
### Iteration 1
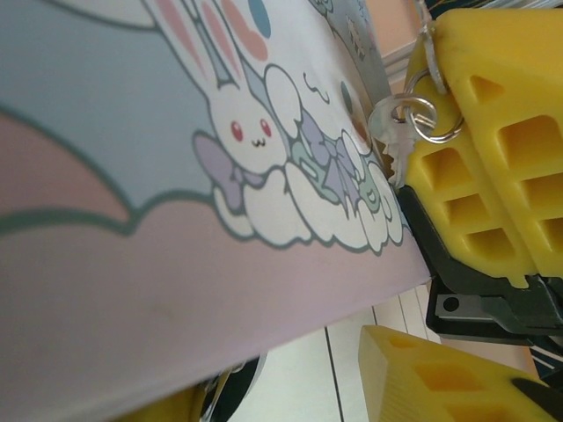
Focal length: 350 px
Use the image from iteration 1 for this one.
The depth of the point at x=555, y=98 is 6.3 cm.
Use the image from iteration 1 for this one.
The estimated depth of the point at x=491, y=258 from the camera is 9.0 cm.

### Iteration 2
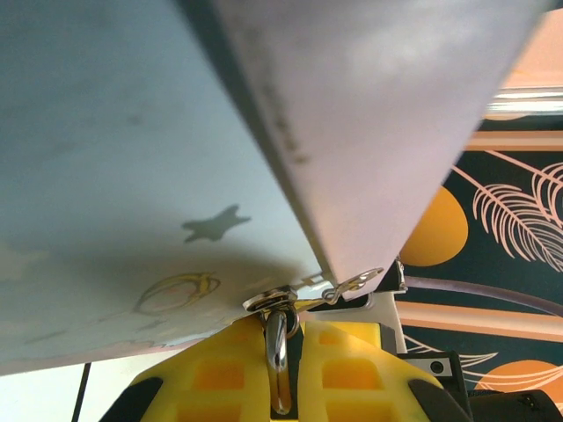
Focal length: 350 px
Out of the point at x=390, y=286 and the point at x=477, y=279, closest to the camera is the point at x=390, y=286.
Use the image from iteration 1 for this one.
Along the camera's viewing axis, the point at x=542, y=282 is 8.5 cm out.
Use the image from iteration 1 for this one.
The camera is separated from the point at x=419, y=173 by 8.7 cm.
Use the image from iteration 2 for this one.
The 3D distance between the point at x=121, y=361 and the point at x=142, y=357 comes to 1.8 cm.
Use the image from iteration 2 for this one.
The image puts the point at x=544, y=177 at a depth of 65.3 cm.
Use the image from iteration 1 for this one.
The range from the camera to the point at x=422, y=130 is 7.7 cm.
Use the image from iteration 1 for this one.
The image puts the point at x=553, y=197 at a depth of 7.4 cm.
